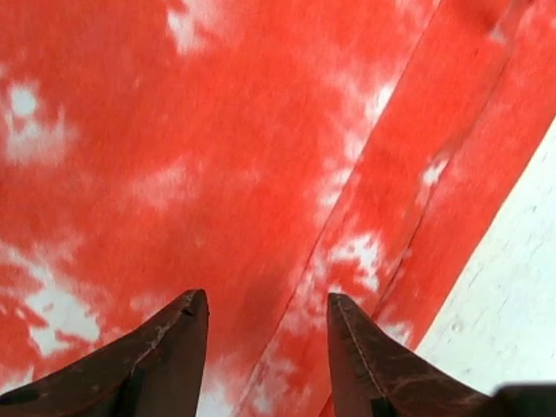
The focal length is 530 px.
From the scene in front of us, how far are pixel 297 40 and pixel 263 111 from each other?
25mm

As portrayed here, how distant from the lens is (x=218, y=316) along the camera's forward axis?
194mm

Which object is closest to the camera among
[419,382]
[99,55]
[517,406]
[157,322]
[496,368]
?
[517,406]

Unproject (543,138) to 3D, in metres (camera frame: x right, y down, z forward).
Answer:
(0.095, -0.025, 0.187)

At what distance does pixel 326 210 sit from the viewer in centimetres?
18.8

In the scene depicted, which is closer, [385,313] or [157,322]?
[157,322]

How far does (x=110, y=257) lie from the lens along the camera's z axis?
0.606 feet

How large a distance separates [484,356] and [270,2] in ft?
0.529

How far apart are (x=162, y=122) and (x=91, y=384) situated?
4.45 inches

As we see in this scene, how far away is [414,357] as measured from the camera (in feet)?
0.309

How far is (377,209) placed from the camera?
186 mm

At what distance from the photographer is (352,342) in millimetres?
101

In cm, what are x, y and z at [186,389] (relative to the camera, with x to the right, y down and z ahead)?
(-2.0, 4.0, 11.4)

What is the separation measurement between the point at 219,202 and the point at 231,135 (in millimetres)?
24

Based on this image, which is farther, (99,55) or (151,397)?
(99,55)

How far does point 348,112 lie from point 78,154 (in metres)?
0.092

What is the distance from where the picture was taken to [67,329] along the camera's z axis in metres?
0.187

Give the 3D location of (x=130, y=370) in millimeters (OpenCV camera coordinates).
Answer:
(-25, 27, 87)

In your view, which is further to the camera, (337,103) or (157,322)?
(337,103)

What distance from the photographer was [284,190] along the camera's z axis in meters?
0.187

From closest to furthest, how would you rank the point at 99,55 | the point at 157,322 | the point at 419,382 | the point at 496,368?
1. the point at 419,382
2. the point at 157,322
3. the point at 99,55
4. the point at 496,368

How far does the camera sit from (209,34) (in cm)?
17.3

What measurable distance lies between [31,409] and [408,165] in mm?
146
